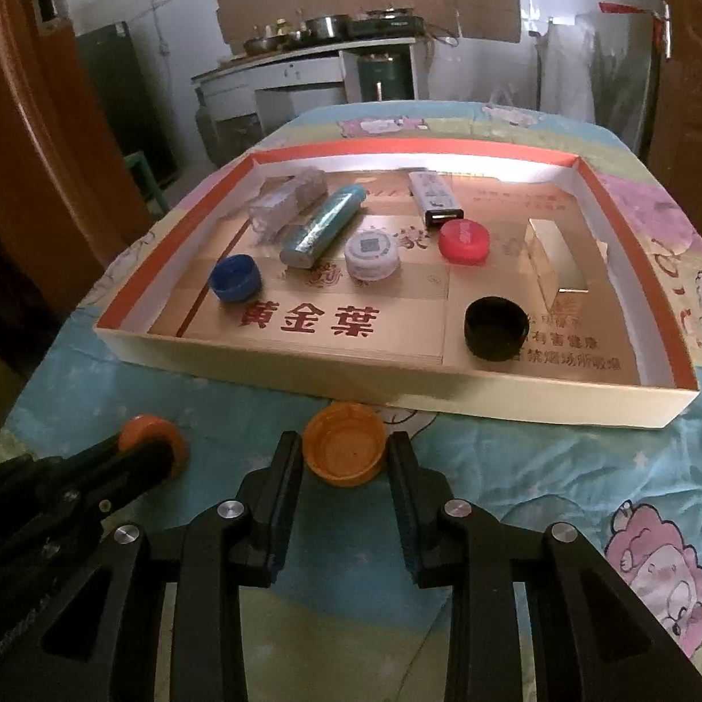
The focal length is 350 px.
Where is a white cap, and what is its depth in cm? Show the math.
Pixel: (373, 255)
Opposite edges: (345, 259), (398, 251)
Apparent size = √((398 - 345)² + (259 - 251)²) = 54 px
True size ≈ 2.9 cm
Depth = focal length · true size / apparent size = 350 · 2.9 / 54 = 18.8 cm
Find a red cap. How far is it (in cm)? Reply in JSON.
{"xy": [464, 239], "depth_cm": 18.0}
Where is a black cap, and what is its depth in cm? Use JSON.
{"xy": [495, 327], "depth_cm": 14.8}
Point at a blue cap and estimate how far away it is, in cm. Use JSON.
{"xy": [235, 277], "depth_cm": 19.2}
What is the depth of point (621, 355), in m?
0.137
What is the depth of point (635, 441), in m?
0.109
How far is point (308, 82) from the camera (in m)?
1.317
